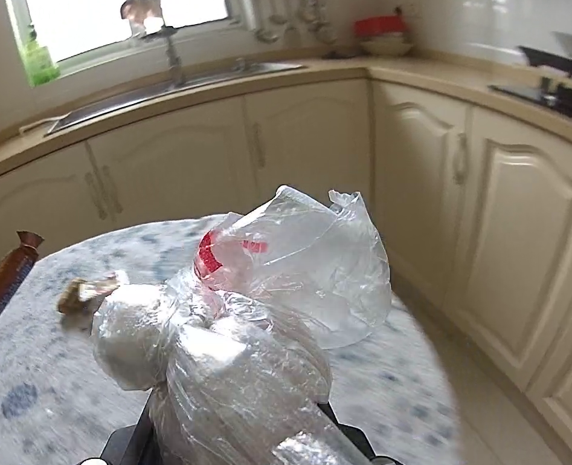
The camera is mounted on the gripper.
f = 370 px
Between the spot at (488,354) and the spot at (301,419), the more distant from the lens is the spot at (488,354).
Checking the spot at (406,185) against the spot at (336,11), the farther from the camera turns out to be the spot at (336,11).
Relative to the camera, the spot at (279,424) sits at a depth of 6.8 centimetres.
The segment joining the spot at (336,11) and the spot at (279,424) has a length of 172.1 centimetres.
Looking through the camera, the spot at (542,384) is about 72.0 centimetres away.
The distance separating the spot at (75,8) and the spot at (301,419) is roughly 160.0 centimetres.
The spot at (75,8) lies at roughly 109.6 centimetres from the camera.
